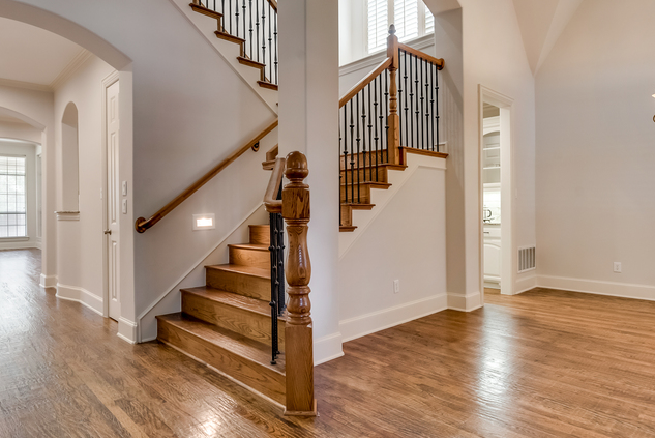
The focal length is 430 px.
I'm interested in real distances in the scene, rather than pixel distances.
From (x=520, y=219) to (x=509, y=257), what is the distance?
0.56 meters

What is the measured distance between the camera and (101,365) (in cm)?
289

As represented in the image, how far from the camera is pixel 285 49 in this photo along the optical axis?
9.59ft

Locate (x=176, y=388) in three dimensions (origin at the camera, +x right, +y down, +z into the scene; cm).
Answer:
(-90, 100, 252)

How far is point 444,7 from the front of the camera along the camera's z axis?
4519mm

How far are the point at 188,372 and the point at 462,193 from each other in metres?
3.13

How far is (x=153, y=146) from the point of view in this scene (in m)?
3.44

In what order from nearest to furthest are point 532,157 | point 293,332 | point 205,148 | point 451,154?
point 293,332 → point 205,148 → point 451,154 → point 532,157

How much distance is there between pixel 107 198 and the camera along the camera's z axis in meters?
4.25

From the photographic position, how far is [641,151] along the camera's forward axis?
5.23 metres

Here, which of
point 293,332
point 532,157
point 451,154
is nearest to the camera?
point 293,332

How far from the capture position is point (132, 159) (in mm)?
3340

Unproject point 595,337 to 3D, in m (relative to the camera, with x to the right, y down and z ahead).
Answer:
(2.16, 0.95, 3.76)

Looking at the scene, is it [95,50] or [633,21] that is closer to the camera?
[95,50]

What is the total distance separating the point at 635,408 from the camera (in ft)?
8.01

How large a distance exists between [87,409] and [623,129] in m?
5.98

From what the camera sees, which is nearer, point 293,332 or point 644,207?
point 293,332

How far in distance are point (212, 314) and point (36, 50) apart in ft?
11.6

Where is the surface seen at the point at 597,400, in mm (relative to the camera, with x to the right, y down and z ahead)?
(1454, 983, 2525)

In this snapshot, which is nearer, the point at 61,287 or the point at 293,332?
the point at 293,332

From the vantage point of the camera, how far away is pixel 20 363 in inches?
112

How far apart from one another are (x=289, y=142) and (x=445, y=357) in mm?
1855

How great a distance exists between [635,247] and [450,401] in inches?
160
